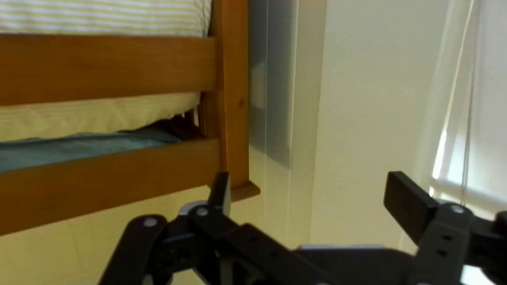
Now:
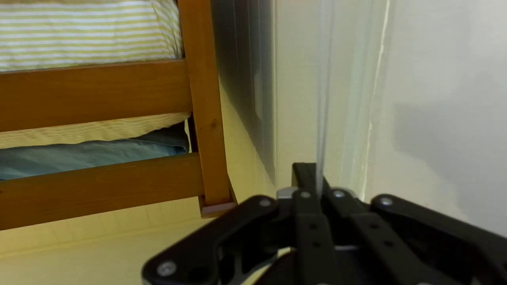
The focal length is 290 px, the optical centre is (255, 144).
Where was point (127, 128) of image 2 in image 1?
[141, 112]
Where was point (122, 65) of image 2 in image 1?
[156, 37]
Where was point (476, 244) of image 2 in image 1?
on the gripper
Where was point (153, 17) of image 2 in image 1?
out of view
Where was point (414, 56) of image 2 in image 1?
out of view
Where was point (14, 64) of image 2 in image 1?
[29, 26]
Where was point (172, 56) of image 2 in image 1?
[200, 35]
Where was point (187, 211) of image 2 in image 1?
hidden
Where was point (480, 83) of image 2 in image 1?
out of view
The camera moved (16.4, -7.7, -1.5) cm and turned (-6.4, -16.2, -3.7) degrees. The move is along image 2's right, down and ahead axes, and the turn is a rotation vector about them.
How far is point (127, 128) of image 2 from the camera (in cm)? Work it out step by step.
Same point in image 1: (141, 112)
Lens distortion: small
Corrected for the turn = (141, 112) rotated by (6.4, 16.2, 3.7) degrees = (230, 77)
Disparity in x = 230 - 127 = 103 px
Pixels from centre = 230 - 255 = -25 px
Depth = (focal length · move right - pixels from centre · move ahead) / disparity = (290 · 16.4 - (-25) · (-1.5)) / 103 = (4756 - 37.5) / 103 = 4718.5 / 103 = 45.8 cm
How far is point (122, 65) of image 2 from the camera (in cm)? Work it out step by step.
Same point in image 1: (156, 37)
Lens distortion: small
Corrected for the turn = (156, 37) rotated by (6.4, 16.2, 3.7) degrees = (247, 1)
Disparity in x = 247 - 122 = 125 px
Pixels from centre = 247 - 255 = -8 px
Depth = (focal length · move right - pixels from centre · move ahead) / disparity = (290 · 16.4 - (-8) · (-1.5)) / 125 = (4756 - 12) / 125 = 4744 / 125 = 38.0 cm
